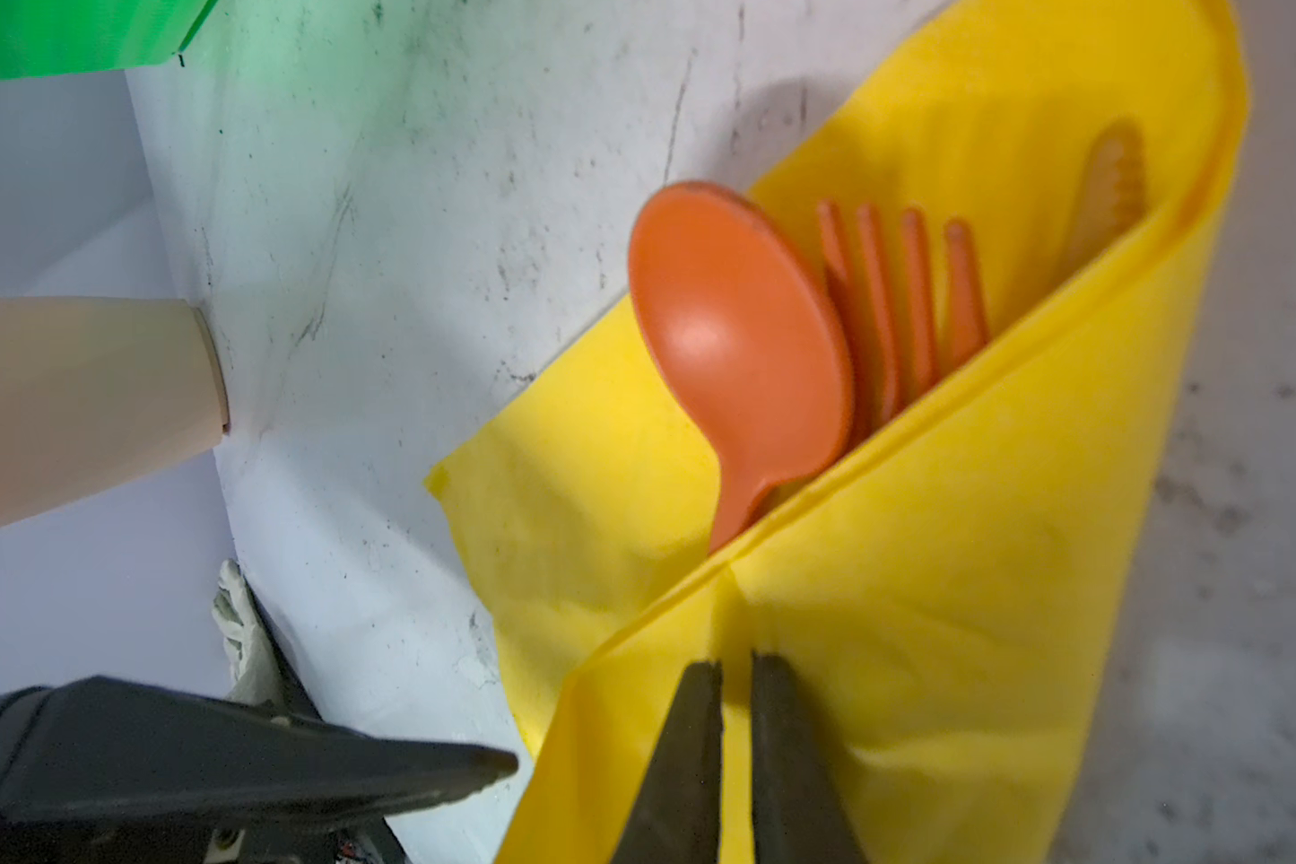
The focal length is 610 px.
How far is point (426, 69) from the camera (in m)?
0.153
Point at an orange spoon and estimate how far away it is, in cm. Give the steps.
Location: (734, 310)
Edges: (695, 182), (789, 481)
Apparent span = √((789 - 695)² + (481 - 182)²) = 313 px
Actual span ≈ 4.1 cm
Depth = focal length × actual span / apparent span = 610 × 4.1 / 313 = 8.0 cm
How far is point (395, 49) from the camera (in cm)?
16.3
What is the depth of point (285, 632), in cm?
45.2
